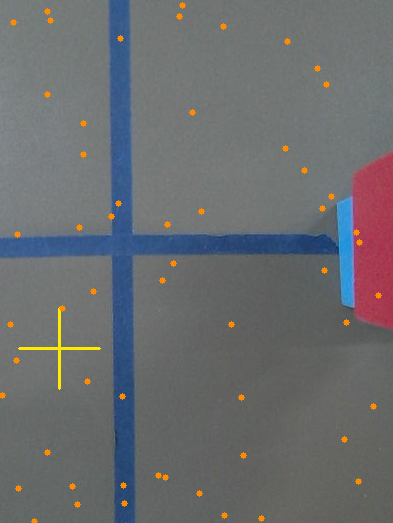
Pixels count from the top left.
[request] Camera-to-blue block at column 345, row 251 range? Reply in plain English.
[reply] It's roughly 9 inches from the lens.
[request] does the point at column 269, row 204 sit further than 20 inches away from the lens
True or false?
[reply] false
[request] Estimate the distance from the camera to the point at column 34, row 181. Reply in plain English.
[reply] I'd estimate 9 inches.
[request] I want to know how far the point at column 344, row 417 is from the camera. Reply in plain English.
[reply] About 9 inches.
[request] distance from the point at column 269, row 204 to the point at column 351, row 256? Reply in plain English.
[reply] Best guess: 2 inches.
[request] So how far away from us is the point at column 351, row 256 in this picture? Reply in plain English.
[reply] The camera is 8 inches from the point at column 351, row 256.
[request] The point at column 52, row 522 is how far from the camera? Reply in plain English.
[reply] About 9 inches from the camera.
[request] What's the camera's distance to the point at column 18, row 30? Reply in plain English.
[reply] Close to 9 inches.
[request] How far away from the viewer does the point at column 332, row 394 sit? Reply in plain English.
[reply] 9 inches or so.
